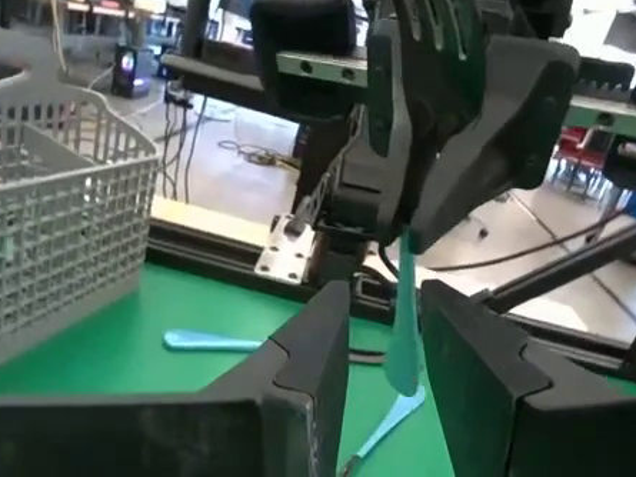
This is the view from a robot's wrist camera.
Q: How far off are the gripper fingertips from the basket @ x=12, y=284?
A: Distance is 296 mm.
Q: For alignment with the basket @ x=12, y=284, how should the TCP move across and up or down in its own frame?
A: Shift 229 mm left and 83 mm down.
